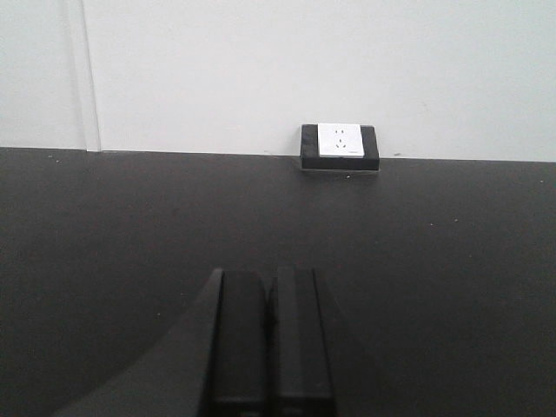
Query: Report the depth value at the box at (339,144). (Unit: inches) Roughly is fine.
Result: Depth: 33 in.
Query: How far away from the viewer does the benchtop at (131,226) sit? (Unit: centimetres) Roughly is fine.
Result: 58 cm from the camera.
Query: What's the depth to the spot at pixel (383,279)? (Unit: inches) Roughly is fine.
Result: Roughly 19 in.
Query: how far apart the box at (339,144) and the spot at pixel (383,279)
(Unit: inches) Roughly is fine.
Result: It's about 16 in.
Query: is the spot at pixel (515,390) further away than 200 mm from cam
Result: Yes
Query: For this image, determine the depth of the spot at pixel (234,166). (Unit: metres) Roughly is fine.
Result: I'd estimate 0.83 m.
